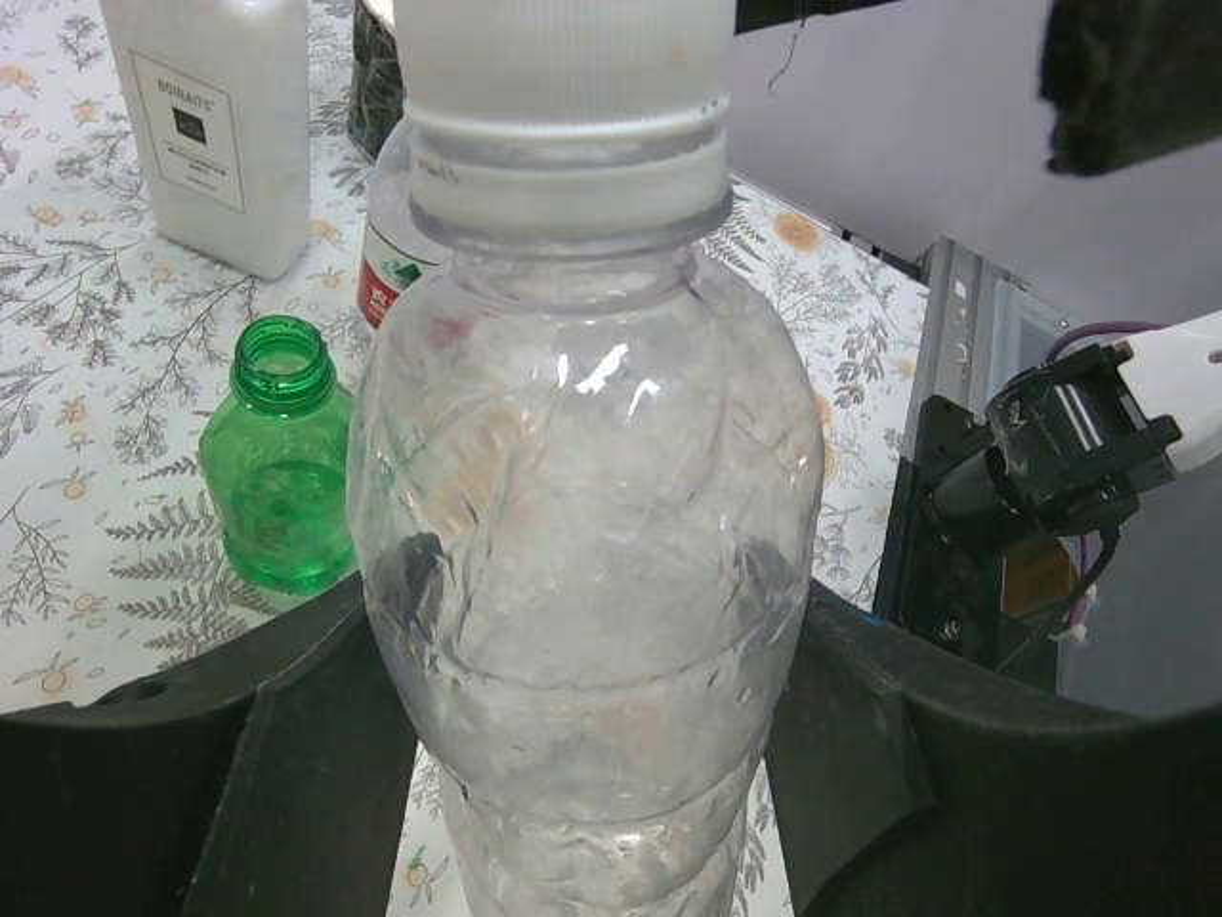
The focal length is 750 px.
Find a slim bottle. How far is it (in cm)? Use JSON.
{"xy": [587, 457], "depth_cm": 6.8}
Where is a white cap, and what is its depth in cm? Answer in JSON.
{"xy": [604, 94], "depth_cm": 5.6}
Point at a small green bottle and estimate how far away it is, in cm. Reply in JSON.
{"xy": [273, 444], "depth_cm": 24.6}
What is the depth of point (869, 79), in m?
0.575
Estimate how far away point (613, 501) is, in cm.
6.9
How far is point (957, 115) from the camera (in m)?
0.576
